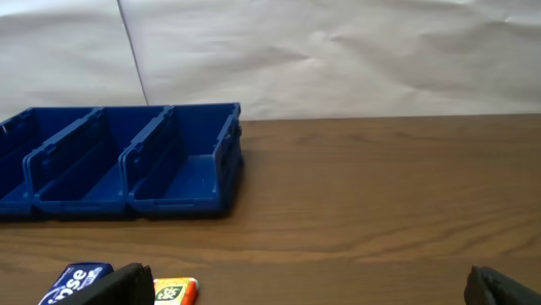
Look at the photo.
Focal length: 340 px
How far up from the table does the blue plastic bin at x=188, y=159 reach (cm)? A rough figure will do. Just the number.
8
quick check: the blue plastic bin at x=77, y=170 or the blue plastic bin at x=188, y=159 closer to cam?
blue plastic bin at x=77, y=170
